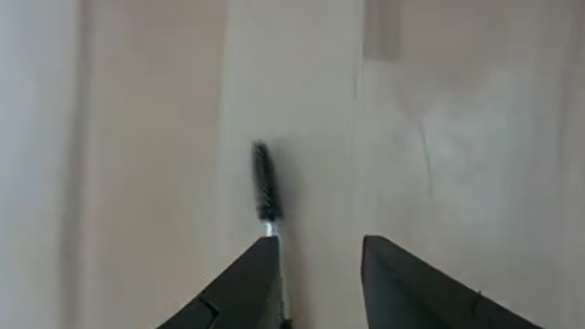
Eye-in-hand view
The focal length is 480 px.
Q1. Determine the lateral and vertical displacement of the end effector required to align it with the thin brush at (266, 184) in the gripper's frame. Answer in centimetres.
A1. Jog 1.4cm to the left and 0.0cm up.

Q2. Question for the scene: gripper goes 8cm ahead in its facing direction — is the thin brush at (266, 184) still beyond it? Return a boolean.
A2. false

